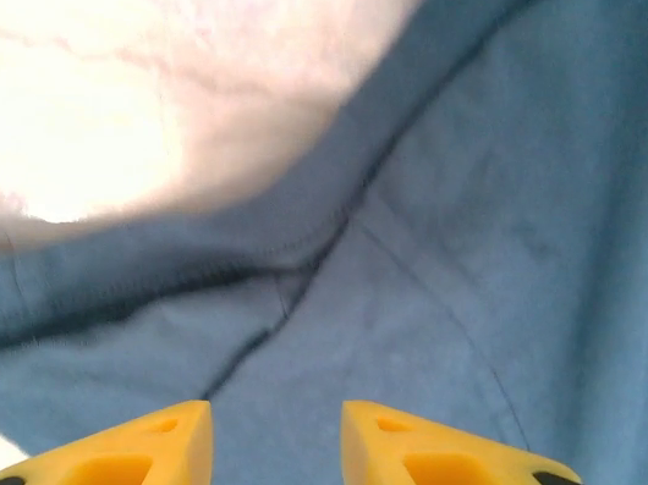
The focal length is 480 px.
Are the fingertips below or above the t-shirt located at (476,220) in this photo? The fingertips appear below the t-shirt located at (476,220) in the photo.
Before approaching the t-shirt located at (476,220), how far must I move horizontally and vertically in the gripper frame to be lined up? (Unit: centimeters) Go 5.5 cm to the right and 2.1 cm up.
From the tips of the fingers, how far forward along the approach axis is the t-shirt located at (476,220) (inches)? 2.1 in or so.
